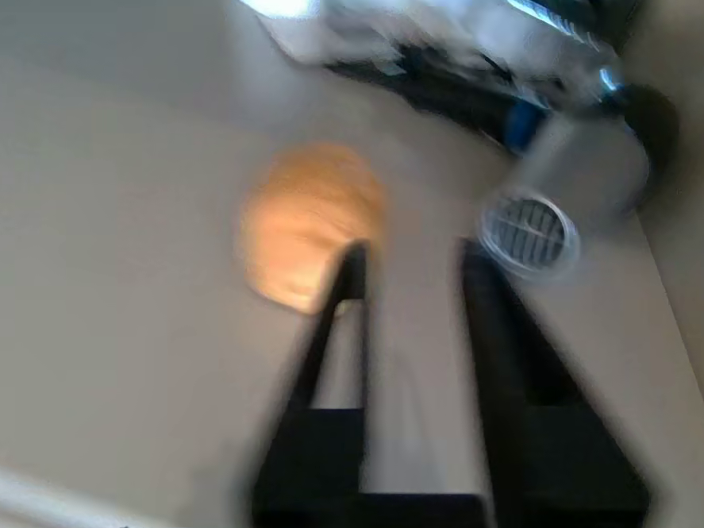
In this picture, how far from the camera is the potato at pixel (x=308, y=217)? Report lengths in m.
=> 0.20
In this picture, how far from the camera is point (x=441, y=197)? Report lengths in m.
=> 0.33
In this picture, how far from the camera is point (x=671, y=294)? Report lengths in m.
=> 0.30
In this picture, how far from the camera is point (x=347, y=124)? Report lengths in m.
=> 0.37
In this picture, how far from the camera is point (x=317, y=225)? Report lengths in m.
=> 0.20
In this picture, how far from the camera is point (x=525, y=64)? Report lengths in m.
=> 0.45
